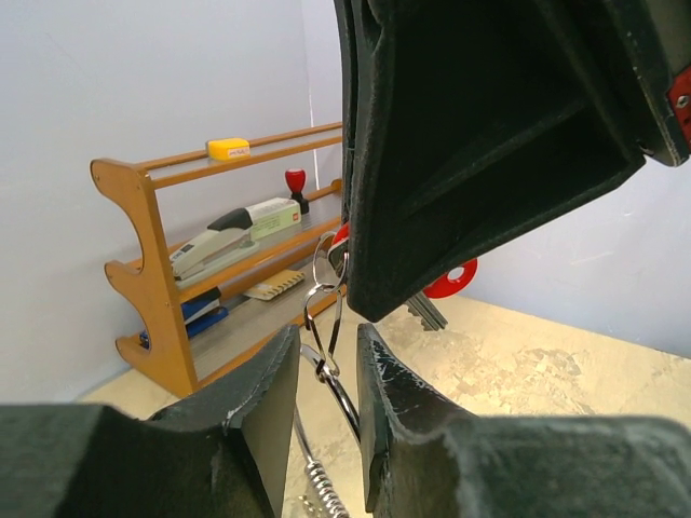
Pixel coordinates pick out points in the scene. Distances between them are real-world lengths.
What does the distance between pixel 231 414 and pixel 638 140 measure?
3.79 inches

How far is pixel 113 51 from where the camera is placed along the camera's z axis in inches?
21.21

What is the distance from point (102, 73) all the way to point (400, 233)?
0.591 metres

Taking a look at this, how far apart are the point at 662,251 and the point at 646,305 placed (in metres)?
0.088

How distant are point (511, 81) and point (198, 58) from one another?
0.668 metres

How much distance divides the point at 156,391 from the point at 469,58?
1.991 feet

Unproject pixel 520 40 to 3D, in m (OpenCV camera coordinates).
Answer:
(0.033, -0.043, 0.081)

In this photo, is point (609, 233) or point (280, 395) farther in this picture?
point (609, 233)

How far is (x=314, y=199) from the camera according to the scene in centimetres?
82.6

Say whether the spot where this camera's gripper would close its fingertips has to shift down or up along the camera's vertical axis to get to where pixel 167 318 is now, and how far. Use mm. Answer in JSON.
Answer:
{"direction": "down", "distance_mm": 40}

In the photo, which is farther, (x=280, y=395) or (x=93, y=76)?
(x=93, y=76)

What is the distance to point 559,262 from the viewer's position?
0.678 m

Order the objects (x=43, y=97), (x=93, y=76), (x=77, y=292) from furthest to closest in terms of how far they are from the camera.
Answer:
(x=77, y=292)
(x=93, y=76)
(x=43, y=97)

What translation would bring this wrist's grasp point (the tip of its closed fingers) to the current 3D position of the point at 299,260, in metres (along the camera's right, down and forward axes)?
(-0.103, -0.029, 0.760)

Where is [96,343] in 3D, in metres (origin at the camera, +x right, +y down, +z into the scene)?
(-0.369, 0.118, 0.604)

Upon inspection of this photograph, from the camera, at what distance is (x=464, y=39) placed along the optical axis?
3.12 inches

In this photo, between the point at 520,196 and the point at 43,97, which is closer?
the point at 520,196

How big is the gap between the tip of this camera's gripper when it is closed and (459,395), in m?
0.437

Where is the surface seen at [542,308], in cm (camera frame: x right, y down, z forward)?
(33.0, 7.8, 72.1)

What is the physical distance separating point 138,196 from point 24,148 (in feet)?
0.635

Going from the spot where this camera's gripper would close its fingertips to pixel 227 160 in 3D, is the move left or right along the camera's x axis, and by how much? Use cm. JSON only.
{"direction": "left", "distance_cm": 14.4}

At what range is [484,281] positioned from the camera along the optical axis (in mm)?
768

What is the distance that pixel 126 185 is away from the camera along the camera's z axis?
428 millimetres

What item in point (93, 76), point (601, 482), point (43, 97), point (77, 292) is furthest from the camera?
point (77, 292)

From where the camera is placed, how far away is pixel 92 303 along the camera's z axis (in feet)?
1.924

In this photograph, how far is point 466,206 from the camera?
10.5 centimetres

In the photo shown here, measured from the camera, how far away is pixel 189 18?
0.611 meters
